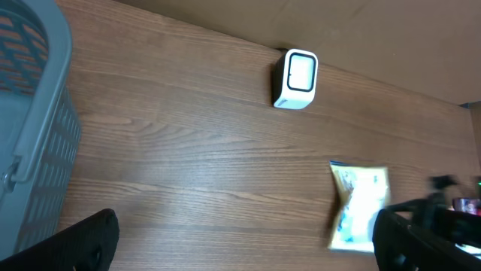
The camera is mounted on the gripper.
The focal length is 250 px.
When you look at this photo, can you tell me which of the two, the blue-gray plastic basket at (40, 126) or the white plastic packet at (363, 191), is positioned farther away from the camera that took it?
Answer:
The white plastic packet is the farther one.
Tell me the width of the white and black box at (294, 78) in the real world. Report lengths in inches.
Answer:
Probably around 4 inches.
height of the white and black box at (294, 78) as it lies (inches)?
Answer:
I'd say 4 inches.
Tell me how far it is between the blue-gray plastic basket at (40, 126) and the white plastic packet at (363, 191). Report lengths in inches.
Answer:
Looks like 27 inches.
